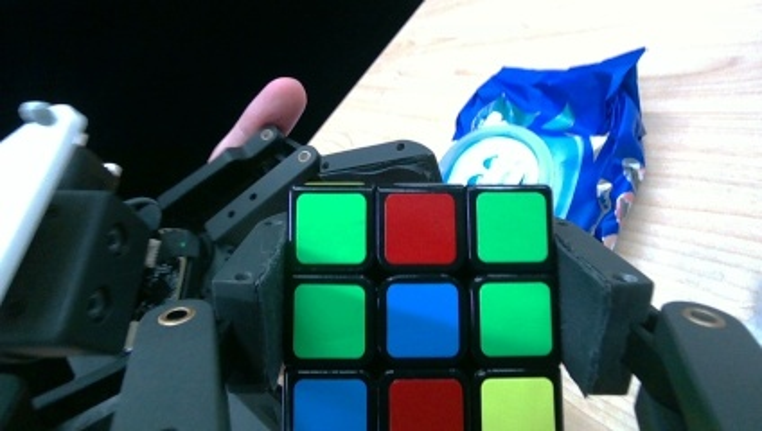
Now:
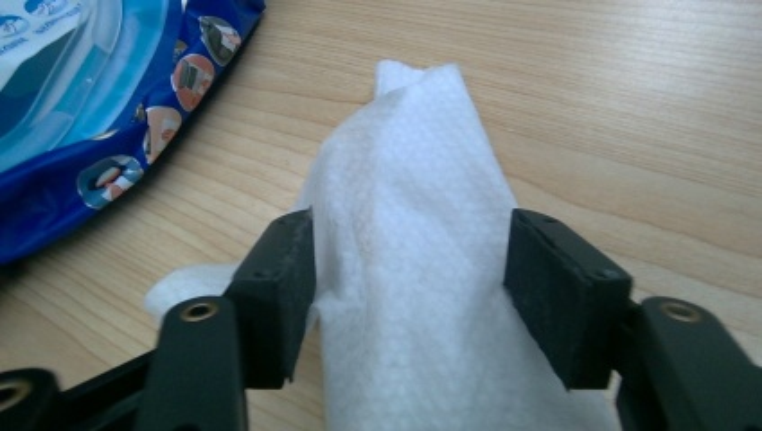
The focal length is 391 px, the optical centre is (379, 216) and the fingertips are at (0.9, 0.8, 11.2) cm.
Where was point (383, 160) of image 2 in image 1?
out of view
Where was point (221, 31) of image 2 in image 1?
[637, 168]
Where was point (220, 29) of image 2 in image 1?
[635, 167]
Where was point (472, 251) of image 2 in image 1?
out of view
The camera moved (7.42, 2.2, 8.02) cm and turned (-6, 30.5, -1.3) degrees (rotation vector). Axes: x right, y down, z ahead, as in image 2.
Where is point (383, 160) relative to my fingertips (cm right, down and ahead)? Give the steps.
Match in image 1: out of view, so can't triangulate
Depth by eye ~ 11.0 cm
Right of the camera = (x - centre x) * depth / focal length = (383 - 379) * 11.0 / 391 = 0.1 cm
Down from the camera = (y - centre y) * depth / focal length = (160 - 216) * 11.0 / 391 = -1.6 cm
From the fingertips = (right, down, depth) - fingertips = (0.1, -1.6, 11.0) - (0.9, 0.8, 11.2) = (-0.8, -2.4, -0.2) cm
Between the fingers? no
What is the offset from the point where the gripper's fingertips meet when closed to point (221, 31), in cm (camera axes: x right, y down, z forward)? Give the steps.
Match in image 1: (637, 168)
Lens distortion: small
With the camera's turn undone = (637, 168) rotated by (6, -30.5, 1.3) degrees = (402, 139)
Shift in x = 402 - 221 = 181 px
Pixels from centre = 402 - 379 = 23 px
Depth = (focal length * move right - pixels from centre * move ahead) / shift = (391 * 7.42 - 23 * 8.02) / 181 = (2901.22 - 184.46) / 181 = 2716.76 / 181 = 15.0 cm
Right of the camera = (x - centre x) * depth / focal length = (221 - 379) * 15.0 / 391 = -6.1 cm
Down from the camera = (y - centre y) * depth / focal length = (31 - 216) * 15.0 / 391 = -7.1 cm
From the fingertips = (right, down, depth) - fingertips = (-6.1, -7.1, 15.0) - (0.9, 0.8, 11.2) = (-7.0, -7.9, 3.8) cm
Between the fingers? no
